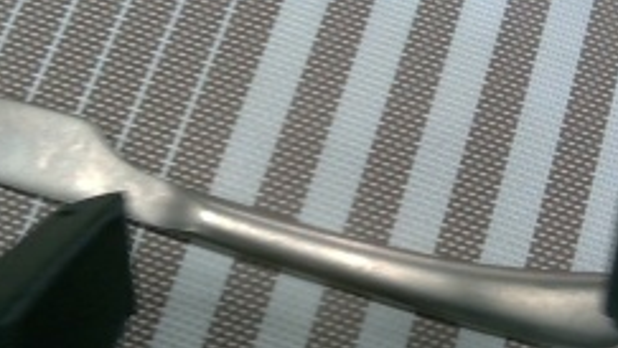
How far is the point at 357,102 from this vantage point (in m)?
0.14

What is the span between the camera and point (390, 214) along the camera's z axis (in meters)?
0.13

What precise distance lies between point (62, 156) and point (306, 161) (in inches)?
2.30

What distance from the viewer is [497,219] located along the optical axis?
0.14 m

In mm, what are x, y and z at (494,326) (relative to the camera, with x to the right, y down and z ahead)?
(44, 36, 128)

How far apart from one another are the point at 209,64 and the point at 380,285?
0.227 feet

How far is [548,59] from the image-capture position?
145mm

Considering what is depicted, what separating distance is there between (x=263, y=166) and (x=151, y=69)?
38 mm

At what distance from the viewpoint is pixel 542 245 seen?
135 mm

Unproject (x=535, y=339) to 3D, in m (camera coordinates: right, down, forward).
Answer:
(0.053, 0.039, 0.129)

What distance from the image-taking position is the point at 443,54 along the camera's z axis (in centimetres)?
14.4

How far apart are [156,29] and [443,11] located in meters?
0.07

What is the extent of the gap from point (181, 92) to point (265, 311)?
0.06 metres

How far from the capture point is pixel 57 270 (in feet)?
0.23

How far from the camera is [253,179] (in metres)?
0.14

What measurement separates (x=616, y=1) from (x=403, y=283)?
9.8 cm

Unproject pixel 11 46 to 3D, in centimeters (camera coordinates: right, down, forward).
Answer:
(-7.5, -3.2, 14.0)

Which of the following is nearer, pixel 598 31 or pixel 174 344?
pixel 174 344

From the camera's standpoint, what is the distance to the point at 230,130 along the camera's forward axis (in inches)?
5.42
